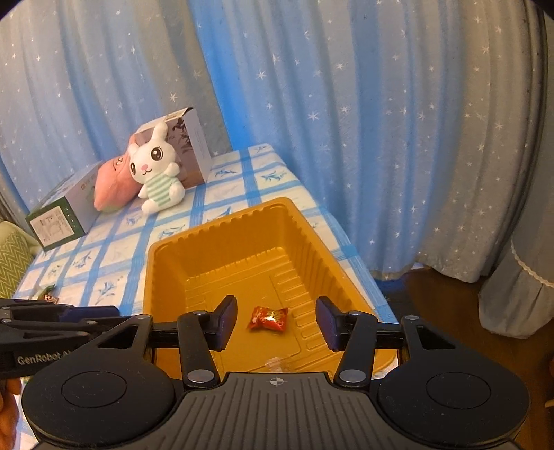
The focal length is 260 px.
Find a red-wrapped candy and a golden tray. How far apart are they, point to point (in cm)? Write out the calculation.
Red-wrapped candy: at (267, 318), depth ≈ 27.3 cm
Golden tray: at (166, 273), depth ≈ 33.2 cm
Difference in the image plane ≈ 14.6 cm
Depth difference = 33.2 − 27.3 = 5.9 cm
Straight-line distance = √(difference in the image plane² + depth difference²) = √(14.6² + 5.9²) = 15.7 cm
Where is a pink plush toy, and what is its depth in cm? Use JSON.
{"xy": [111, 183], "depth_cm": 56.2}
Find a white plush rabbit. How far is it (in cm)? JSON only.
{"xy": [155, 172], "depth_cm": 50.2}
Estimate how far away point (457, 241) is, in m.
0.95
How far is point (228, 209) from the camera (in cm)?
49.3
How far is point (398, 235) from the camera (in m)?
0.98
